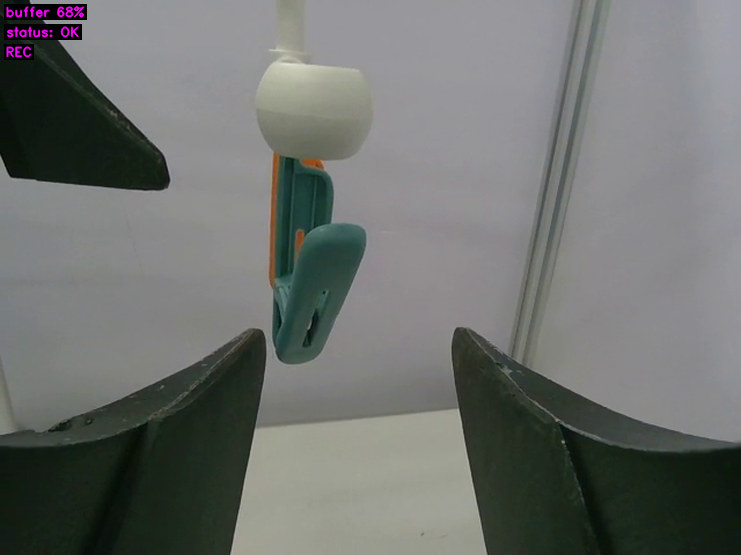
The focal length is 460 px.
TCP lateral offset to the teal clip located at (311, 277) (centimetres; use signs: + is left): 1
